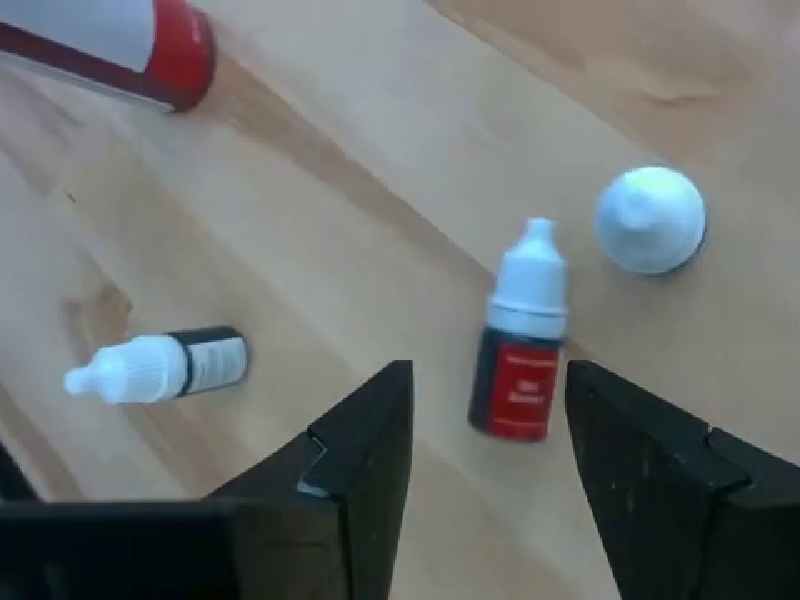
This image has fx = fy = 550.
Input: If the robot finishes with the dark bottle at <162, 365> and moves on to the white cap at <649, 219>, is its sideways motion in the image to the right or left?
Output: right
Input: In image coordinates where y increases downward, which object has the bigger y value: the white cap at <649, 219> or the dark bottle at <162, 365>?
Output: the dark bottle
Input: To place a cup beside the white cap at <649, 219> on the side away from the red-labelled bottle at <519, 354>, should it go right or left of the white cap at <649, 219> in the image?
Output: right
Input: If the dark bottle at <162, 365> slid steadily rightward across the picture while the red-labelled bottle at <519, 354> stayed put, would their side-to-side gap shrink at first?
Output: yes
